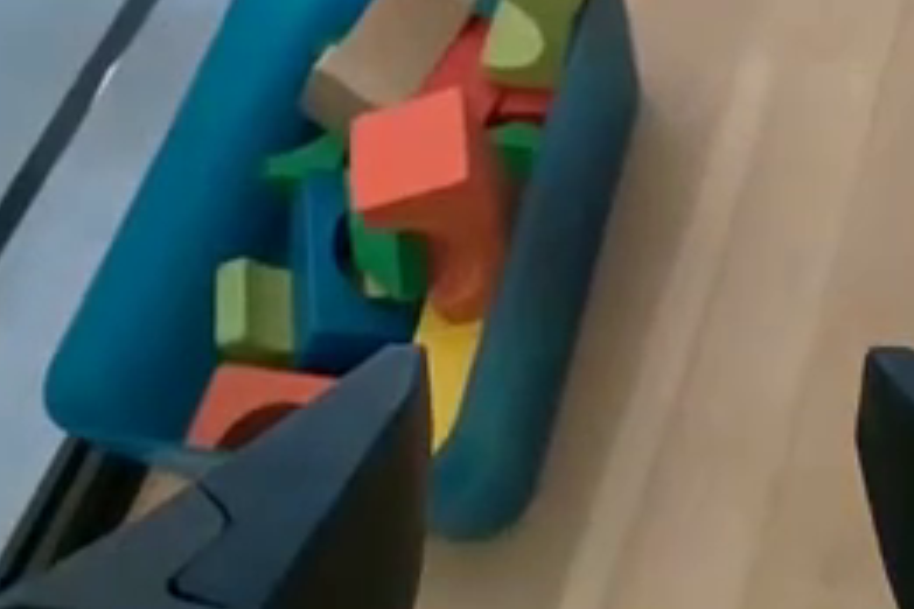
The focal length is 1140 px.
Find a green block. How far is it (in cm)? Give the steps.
Position in the image: (250, 285)
Endpoints: (253, 260), (253, 362)
Span in the image = 362 − 260 = 102 px
Actual span ≈ 3.1 cm
Depth = focal length × actual span / span in the image = 1140 × 3.1 / 102 = 34.6 cm
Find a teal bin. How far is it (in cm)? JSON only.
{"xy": [134, 358], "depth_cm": 32.5}
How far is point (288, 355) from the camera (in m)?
0.341
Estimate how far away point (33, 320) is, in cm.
168.4
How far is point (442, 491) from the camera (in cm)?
27.4
